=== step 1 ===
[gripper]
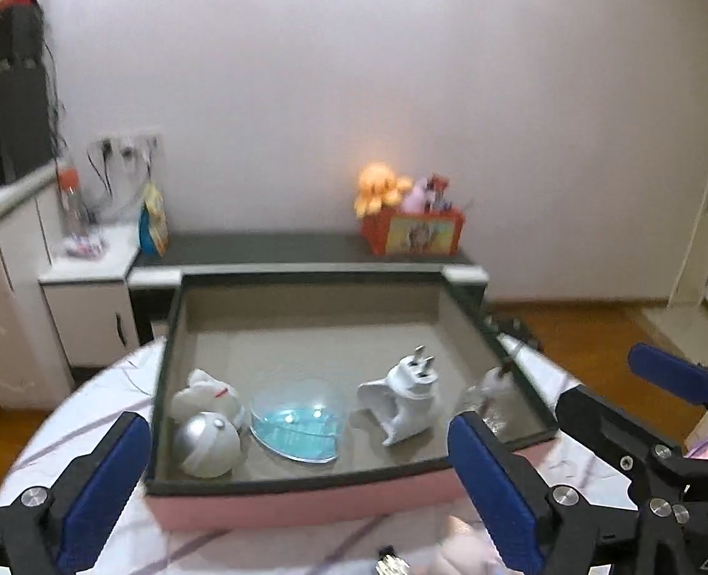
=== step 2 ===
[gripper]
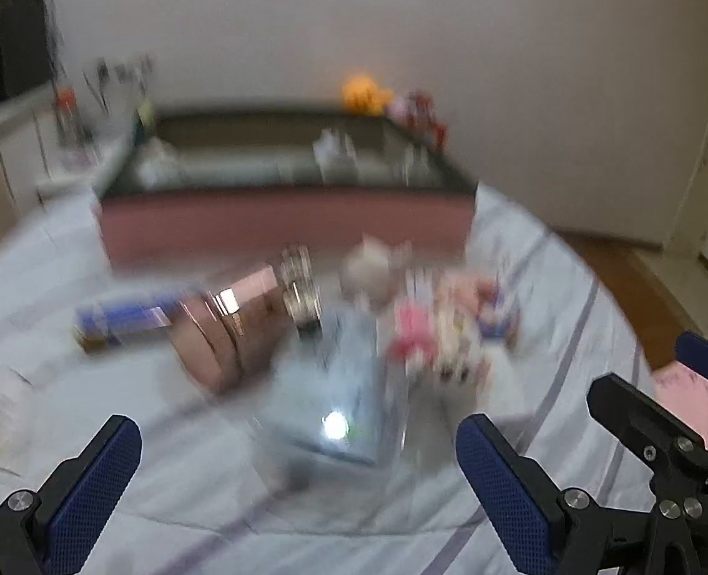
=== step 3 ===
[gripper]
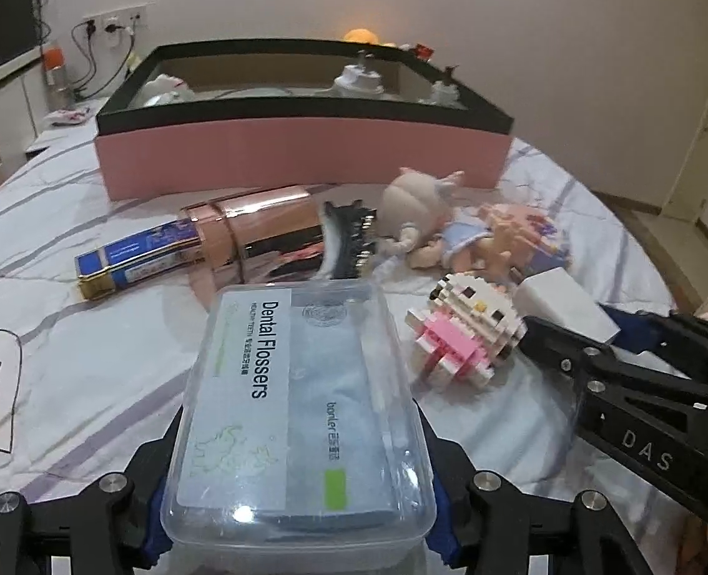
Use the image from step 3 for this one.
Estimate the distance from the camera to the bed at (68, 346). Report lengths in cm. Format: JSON {"result_cm": 12.2}
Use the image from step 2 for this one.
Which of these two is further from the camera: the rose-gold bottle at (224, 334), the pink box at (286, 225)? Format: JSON {"result": "pink box"}
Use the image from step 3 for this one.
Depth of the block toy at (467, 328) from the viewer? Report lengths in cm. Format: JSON {"result_cm": 14.2}
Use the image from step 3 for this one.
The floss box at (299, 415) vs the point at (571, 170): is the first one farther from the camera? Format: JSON {"result": false}
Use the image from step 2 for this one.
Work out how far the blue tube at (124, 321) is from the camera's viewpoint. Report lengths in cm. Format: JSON {"result_cm": 17.6}
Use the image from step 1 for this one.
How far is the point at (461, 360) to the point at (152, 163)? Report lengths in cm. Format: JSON {"result_cm": 119.6}
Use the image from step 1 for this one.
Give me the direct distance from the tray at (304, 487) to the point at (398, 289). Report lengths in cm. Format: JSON {"result_cm": 25.6}
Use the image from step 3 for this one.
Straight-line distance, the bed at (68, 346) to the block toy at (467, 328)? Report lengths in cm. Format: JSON {"result_cm": 15.8}
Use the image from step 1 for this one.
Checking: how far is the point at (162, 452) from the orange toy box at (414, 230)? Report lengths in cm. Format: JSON {"result_cm": 116.5}
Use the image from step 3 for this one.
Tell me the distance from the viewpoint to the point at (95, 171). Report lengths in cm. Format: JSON {"result_cm": 21.6}
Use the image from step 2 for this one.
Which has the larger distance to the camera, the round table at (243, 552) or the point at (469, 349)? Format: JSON {"result": "point at (469, 349)"}
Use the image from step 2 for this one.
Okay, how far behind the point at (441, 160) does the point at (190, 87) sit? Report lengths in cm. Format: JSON {"result_cm": 82.5}
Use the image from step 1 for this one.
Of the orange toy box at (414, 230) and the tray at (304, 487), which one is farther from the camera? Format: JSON {"result": "orange toy box"}
